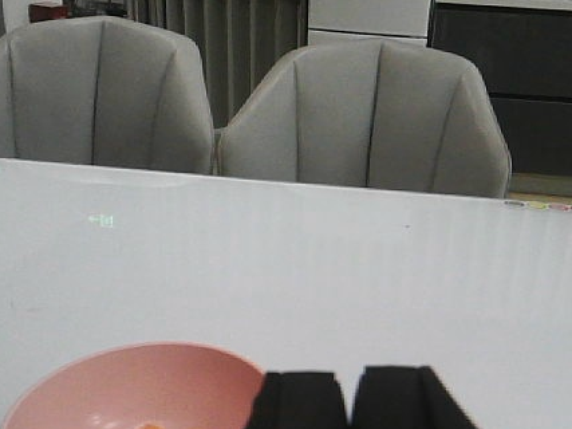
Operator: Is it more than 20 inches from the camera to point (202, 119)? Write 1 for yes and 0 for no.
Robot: 1
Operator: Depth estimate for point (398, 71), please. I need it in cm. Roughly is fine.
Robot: Close to 115 centimeters.
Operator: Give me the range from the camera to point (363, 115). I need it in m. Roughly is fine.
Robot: 1.17 meters or so.
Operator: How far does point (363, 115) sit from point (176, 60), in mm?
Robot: It comes to 340 millimeters.
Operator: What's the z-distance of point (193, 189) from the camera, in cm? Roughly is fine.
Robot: 86 centimeters or so.
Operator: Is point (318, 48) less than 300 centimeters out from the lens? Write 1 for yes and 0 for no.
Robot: 1
